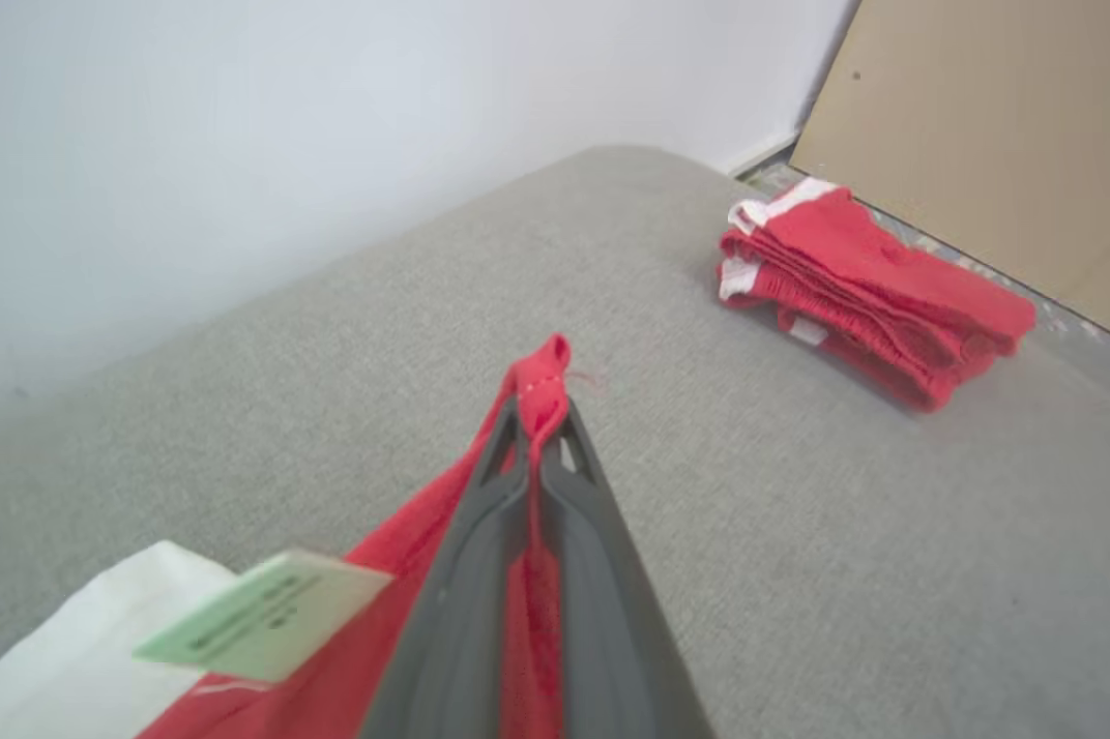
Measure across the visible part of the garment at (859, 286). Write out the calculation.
Physical size ≈ 14.5 cm
Edges: (729, 214), (993, 360)
Size in pixels = √((993 - 729)² + (360 - 214)²) = 302 px
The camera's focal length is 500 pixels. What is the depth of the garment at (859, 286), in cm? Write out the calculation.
Distance = focal length × physical size / size in pixels = 500 × 14.5 / 302 = 24.0 cm
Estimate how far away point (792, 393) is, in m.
0.258
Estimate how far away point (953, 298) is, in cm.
25.0
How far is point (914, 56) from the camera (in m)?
0.836
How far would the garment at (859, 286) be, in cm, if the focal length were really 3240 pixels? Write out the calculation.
Distance = focal length × physical size / size in pixels = 3240 × 14.5 / 302 = 155.6 cm
